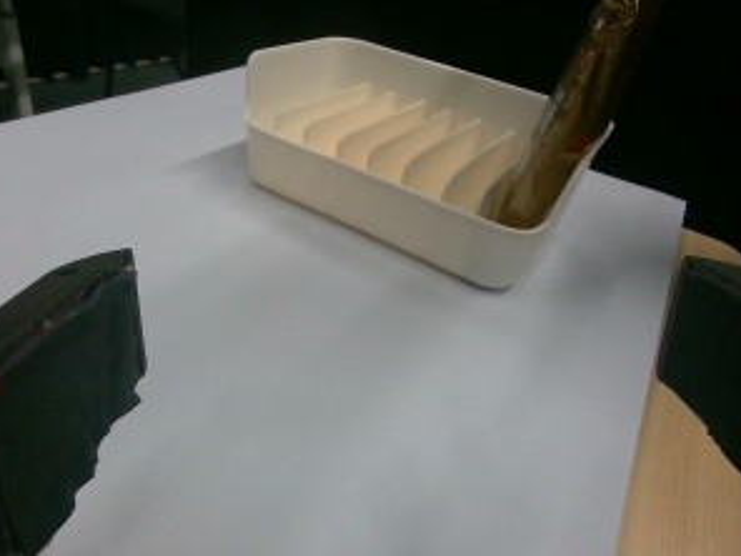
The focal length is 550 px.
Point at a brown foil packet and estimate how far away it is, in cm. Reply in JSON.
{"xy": [577, 93], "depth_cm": 28.8}
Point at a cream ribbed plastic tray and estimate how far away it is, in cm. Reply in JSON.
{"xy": [384, 191], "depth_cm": 33.8}
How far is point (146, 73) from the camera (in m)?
2.376
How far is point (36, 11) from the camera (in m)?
2.022
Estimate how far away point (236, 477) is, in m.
0.211
